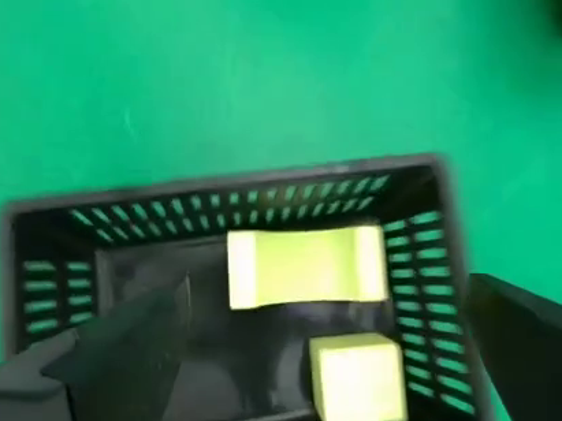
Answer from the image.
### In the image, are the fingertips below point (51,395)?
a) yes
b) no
b) no

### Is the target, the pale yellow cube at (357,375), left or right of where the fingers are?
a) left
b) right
b) right

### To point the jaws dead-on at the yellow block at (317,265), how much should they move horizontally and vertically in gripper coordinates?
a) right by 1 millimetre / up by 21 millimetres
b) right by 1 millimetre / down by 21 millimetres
b) right by 1 millimetre / down by 21 millimetres

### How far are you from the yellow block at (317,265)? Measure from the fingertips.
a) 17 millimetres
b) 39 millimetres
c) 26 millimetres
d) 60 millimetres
d) 60 millimetres

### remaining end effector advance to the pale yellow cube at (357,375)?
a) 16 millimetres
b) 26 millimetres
b) 26 millimetres

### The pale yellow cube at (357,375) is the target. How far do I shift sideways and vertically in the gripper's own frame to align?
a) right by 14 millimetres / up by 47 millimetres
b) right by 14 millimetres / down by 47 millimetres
b) right by 14 millimetres / down by 47 millimetres

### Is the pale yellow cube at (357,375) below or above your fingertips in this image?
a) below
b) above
a) below

